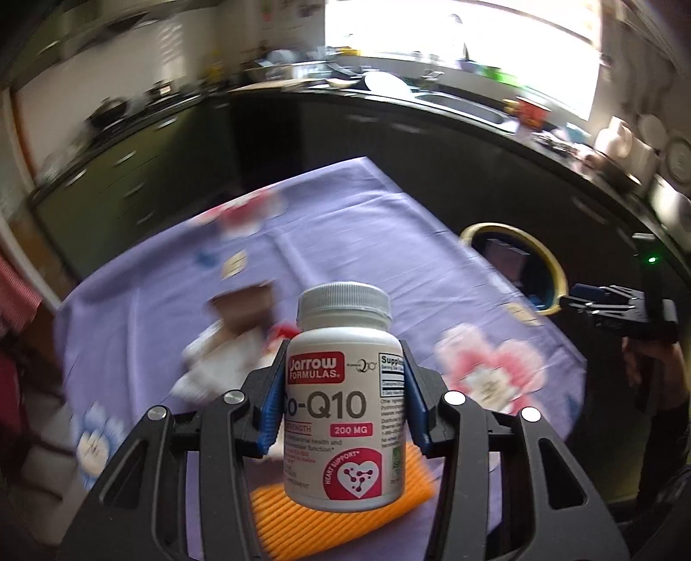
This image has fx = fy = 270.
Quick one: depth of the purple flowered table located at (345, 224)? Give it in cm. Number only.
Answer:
38.5
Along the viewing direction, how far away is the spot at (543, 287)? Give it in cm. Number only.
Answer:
42.6
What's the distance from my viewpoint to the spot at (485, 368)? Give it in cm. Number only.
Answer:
23.9
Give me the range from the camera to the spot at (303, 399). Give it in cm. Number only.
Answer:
8.0
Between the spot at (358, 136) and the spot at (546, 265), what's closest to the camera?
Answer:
spot at (546, 265)
